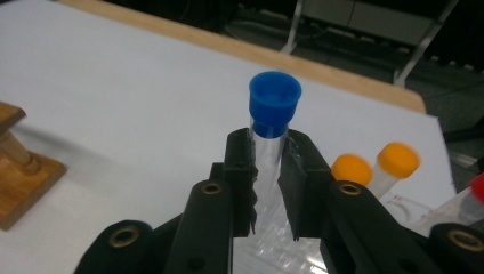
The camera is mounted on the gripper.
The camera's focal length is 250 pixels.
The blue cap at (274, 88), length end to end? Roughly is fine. 21 millimeters
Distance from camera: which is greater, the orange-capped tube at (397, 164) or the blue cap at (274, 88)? The orange-capped tube
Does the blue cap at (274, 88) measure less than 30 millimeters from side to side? Yep
